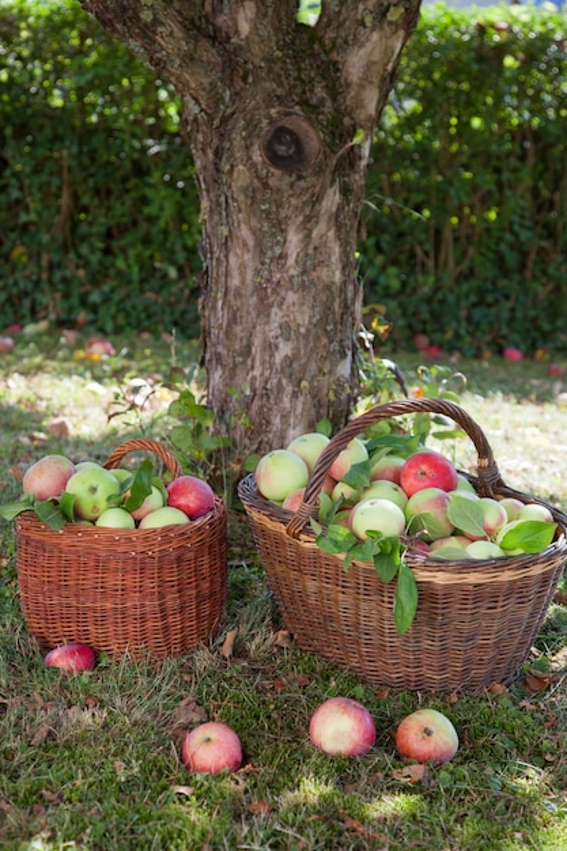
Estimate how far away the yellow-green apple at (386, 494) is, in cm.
246.5
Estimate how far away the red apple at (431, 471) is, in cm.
250.8
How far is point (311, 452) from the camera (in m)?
2.682
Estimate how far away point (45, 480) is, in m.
2.543
